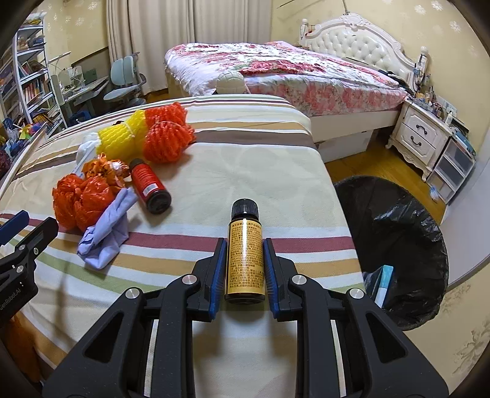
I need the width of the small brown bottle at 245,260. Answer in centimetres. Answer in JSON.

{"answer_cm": 2.1}

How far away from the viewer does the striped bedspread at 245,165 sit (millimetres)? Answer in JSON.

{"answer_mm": 190}

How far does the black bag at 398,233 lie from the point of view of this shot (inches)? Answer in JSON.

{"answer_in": 10.7}

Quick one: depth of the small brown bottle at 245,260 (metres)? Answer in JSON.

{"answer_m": 0.100}

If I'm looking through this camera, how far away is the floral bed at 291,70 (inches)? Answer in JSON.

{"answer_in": 24.3}

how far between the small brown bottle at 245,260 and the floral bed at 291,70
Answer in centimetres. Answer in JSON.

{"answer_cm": 77.3}

